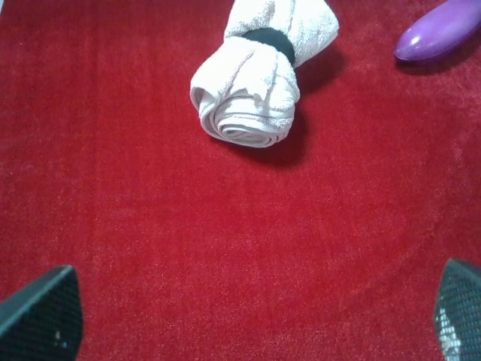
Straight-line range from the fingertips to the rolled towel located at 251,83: 25.8 cm.
